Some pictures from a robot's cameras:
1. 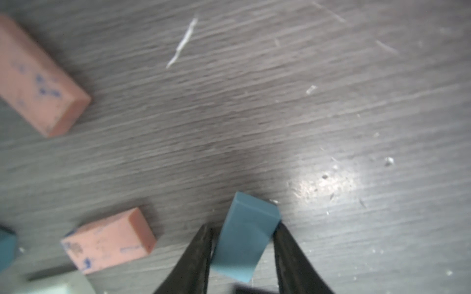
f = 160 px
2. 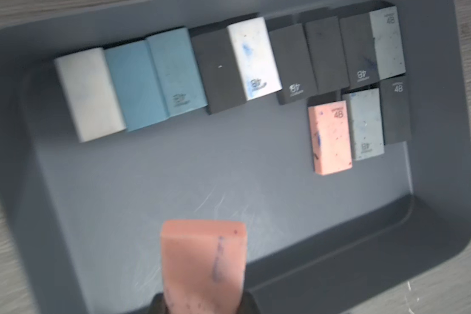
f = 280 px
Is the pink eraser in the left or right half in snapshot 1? Left.
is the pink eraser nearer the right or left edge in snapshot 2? Right.
